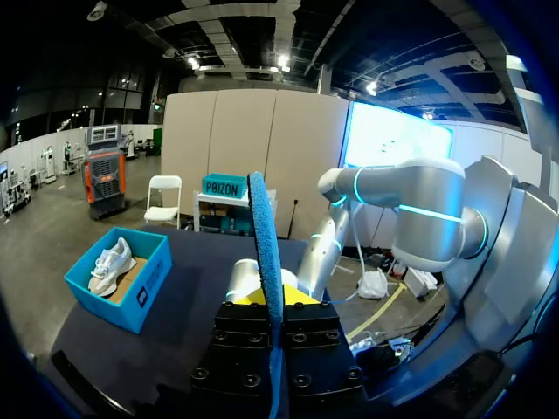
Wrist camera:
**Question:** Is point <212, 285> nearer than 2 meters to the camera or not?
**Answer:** yes

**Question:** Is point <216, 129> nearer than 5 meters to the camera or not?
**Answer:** yes

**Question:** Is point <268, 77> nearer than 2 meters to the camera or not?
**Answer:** no

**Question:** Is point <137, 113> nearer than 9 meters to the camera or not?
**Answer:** yes

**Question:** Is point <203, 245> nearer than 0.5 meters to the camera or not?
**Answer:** no

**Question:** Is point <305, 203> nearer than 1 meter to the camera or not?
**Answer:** no

